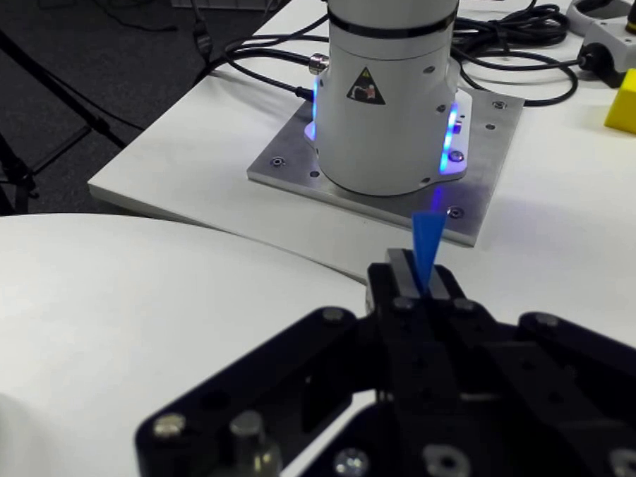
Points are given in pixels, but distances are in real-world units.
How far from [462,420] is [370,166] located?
410 millimetres

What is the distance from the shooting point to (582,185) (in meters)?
0.514

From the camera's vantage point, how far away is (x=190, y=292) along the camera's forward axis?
17.21 inches

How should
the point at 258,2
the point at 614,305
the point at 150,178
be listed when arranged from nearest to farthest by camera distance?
the point at 614,305, the point at 150,178, the point at 258,2

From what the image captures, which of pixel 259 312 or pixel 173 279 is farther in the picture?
pixel 173 279

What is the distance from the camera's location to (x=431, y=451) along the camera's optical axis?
0.237 ft

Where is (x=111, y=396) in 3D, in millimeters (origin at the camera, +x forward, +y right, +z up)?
(375, -162, -124)

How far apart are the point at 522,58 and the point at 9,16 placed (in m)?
2.963

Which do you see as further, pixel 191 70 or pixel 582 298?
pixel 191 70

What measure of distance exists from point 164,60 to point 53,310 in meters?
2.055

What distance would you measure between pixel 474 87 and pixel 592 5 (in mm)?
261

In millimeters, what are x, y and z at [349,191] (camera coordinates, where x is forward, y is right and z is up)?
(505, 32, 49)

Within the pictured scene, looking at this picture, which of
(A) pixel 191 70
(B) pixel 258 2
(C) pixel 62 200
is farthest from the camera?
(B) pixel 258 2

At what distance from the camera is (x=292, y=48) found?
737 millimetres

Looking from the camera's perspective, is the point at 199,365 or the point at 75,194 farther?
the point at 75,194

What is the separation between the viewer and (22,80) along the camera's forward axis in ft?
7.082

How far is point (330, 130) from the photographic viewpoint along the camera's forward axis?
0.481 meters

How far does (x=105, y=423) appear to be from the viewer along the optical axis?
361 millimetres

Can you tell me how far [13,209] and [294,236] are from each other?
1.596 ft

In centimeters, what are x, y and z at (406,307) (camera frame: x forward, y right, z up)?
(12.5, 2.3, -1.8)

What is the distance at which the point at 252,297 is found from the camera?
0.431 m

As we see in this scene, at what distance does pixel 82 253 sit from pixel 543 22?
0.684 m

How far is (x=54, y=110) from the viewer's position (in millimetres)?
1984
